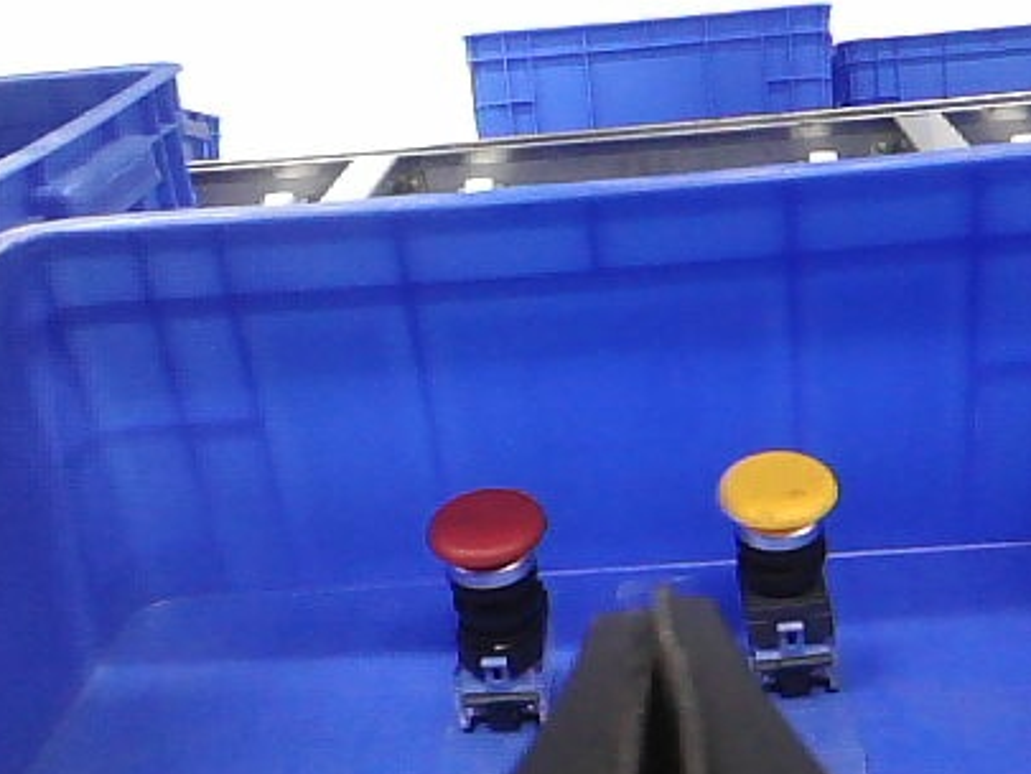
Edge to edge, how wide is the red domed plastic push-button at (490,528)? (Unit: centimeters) about 3.8 centimeters
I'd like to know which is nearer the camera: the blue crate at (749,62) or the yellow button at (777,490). the yellow button
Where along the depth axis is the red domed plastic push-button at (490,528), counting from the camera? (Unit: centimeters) about 40.6 centimeters
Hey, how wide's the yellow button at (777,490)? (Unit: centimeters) about 3.8 centimeters
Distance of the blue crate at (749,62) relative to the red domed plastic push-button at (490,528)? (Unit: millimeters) about 1186 millimeters
